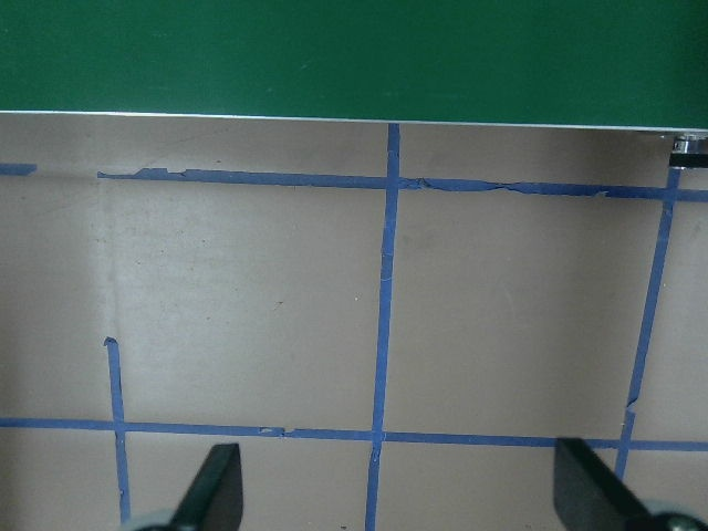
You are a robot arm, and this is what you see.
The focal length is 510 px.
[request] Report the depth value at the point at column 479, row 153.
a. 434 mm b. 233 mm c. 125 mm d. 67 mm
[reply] a
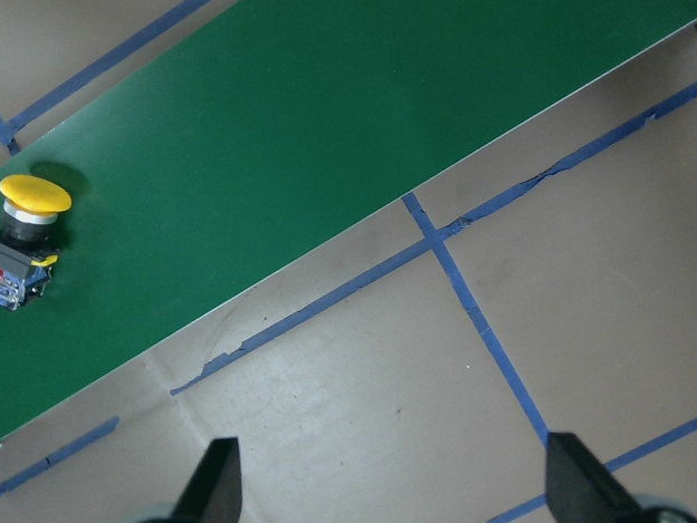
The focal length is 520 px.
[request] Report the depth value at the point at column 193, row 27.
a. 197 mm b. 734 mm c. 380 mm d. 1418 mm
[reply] c
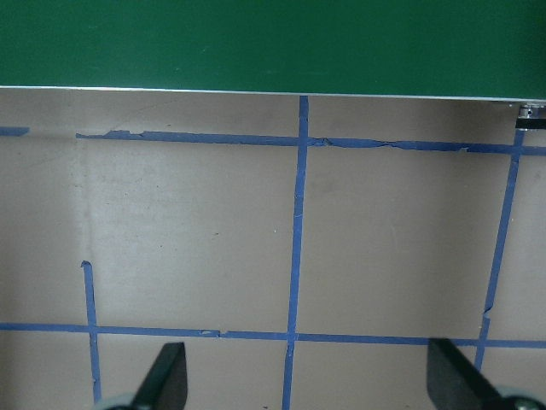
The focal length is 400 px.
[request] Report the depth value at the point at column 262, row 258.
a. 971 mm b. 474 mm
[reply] b
